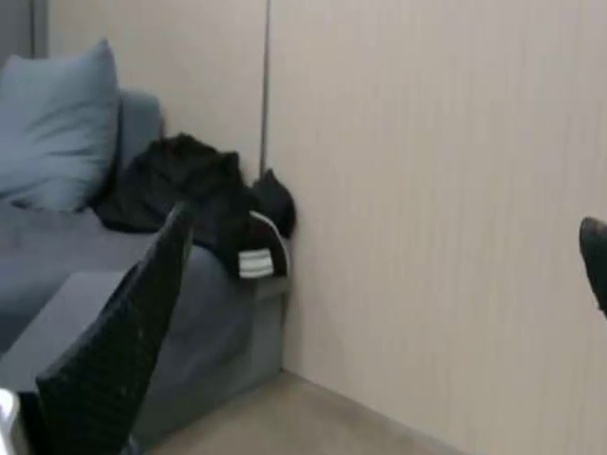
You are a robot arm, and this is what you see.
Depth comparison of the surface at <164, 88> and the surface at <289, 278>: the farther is the surface at <164, 88>.
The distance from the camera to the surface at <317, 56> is 111 cm.
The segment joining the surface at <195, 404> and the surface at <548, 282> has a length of 74 cm.
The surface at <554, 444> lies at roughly 79 cm from the camera.
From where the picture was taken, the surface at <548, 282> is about 78 cm away.
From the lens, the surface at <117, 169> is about 144 cm away.
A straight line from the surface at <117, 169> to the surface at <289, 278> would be 62 cm long.
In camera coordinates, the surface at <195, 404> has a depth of 100 cm.
